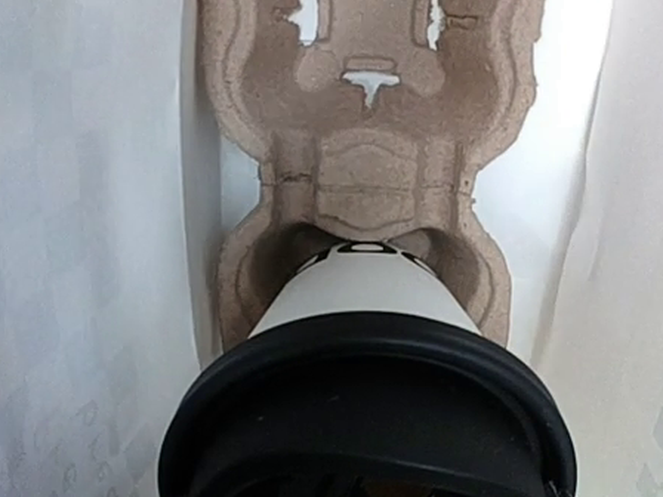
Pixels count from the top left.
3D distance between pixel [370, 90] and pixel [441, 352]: 0.113 m
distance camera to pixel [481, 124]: 0.169 m
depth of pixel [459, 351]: 0.084 m
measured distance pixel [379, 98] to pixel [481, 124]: 0.037 m
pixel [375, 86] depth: 0.169 m
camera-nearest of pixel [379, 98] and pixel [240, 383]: pixel [240, 383]
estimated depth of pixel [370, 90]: 0.170 m
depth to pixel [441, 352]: 0.084 m
